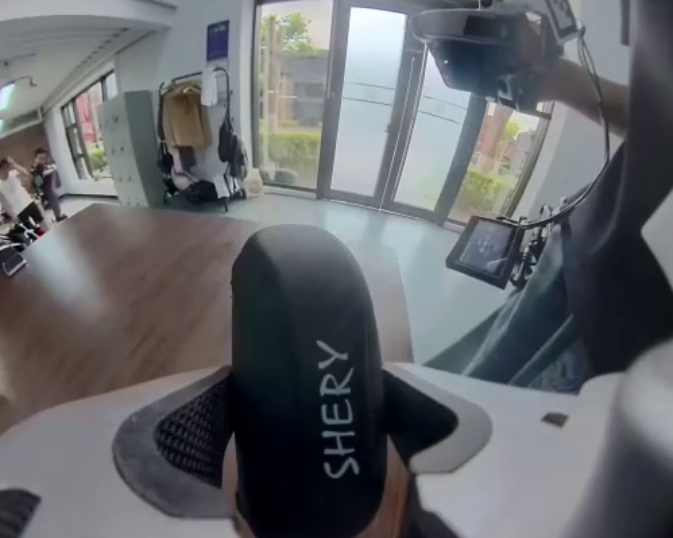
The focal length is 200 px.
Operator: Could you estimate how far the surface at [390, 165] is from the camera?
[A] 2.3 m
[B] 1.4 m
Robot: [A]
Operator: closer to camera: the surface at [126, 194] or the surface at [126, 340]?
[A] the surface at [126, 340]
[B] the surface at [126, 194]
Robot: [A]
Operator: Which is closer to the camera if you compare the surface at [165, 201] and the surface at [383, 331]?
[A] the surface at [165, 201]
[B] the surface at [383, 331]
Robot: [B]
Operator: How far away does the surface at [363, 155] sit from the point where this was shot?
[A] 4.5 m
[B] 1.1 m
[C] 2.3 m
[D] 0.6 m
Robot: [C]
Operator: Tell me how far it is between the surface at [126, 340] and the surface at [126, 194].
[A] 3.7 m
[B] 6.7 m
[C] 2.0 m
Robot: [A]
